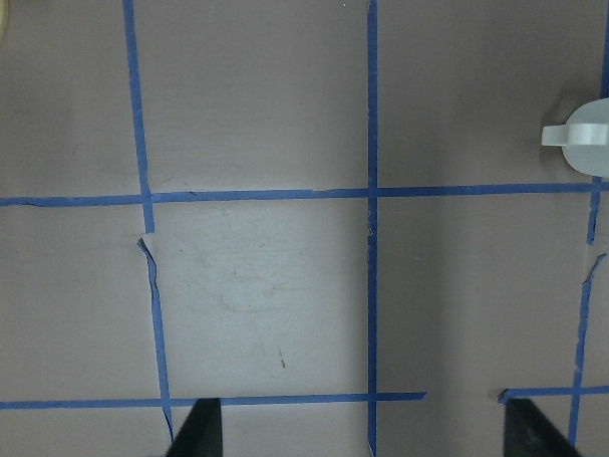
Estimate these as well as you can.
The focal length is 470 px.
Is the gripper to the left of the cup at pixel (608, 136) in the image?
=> yes
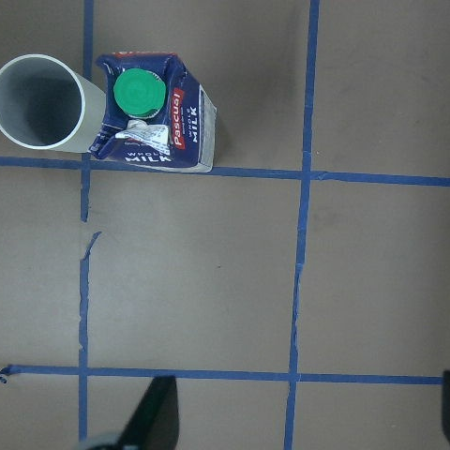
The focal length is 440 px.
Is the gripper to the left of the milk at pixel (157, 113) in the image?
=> no
